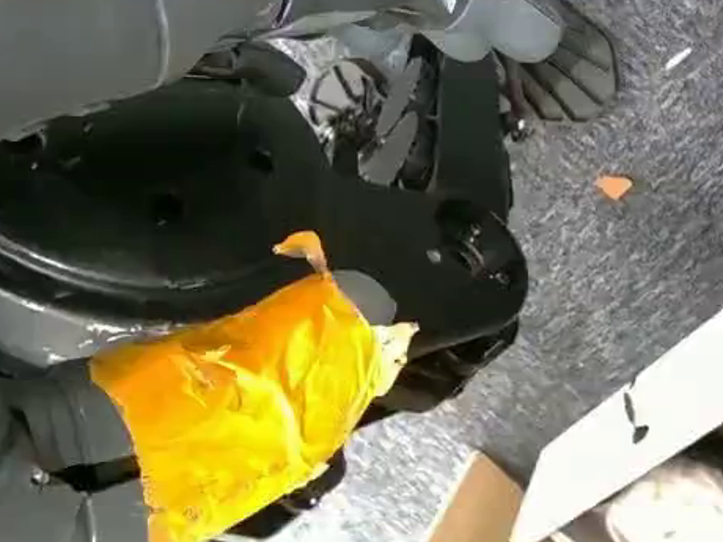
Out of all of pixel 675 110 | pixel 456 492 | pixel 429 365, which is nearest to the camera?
pixel 429 365

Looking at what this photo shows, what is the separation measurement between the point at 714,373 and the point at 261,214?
0.497m

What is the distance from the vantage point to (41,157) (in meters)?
0.141

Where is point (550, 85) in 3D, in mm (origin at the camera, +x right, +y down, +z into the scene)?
(159, -156, 554)

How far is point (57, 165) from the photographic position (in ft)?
0.466

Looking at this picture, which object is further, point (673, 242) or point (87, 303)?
point (673, 242)

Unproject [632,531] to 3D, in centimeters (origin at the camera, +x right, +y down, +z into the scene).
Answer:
(25.1, 24.1, 62.3)

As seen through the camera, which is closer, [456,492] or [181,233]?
[181,233]

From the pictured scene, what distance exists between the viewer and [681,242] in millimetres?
576

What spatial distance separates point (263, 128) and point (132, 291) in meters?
0.062

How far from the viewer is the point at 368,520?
0.990m

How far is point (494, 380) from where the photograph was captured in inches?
29.68

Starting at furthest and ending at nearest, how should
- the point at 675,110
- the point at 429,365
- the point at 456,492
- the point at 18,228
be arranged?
the point at 456,492 → the point at 675,110 → the point at 429,365 → the point at 18,228

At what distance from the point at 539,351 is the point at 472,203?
1.442 ft

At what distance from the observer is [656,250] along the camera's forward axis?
590 millimetres

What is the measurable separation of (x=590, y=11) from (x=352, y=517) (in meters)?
0.771

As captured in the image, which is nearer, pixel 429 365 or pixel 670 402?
pixel 429 365

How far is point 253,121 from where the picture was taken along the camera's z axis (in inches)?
7.04

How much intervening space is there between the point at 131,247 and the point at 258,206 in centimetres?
3.4

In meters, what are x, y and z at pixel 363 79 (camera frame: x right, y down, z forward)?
(0.003, -0.181, 0.632)

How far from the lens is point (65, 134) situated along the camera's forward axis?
147 mm

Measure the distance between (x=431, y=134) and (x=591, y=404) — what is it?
1.548 ft

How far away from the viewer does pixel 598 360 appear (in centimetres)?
67.5
